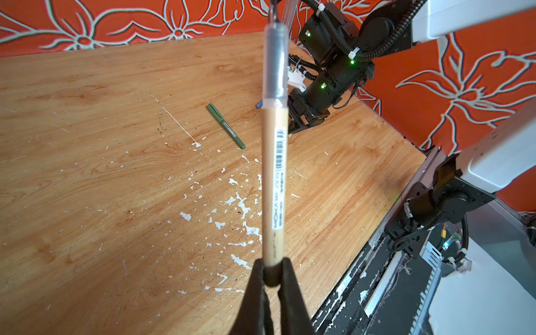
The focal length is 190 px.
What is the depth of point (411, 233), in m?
0.387
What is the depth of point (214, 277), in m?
0.273
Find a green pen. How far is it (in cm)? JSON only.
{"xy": [211, 107], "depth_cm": 43.9}
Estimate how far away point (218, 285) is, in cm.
27.0
